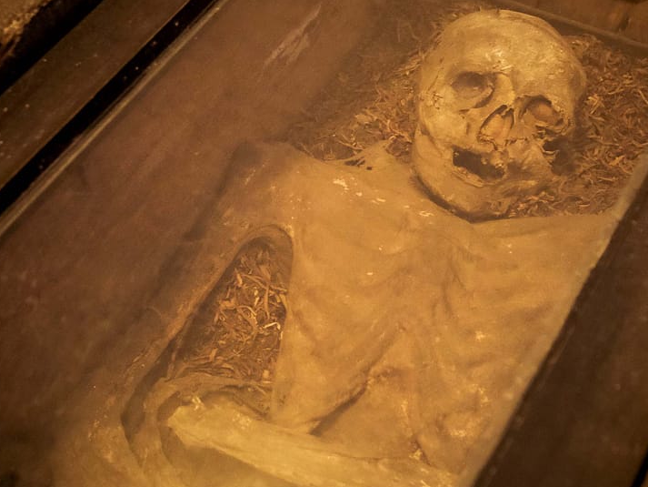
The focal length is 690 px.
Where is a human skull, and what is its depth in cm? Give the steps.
Pixel: (494, 111)
Edge pixels: (459, 214), (526, 16)
Apparent size = √((526 - 459)² + (214 - 16)²) = 209 px
True size ≈ 20.5 cm
Depth = focal length · true size / apparent size = 690 · 20.5 / 209 = 67.7 cm
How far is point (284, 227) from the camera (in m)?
0.657
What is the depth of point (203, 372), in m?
0.606
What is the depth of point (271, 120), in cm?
71.0
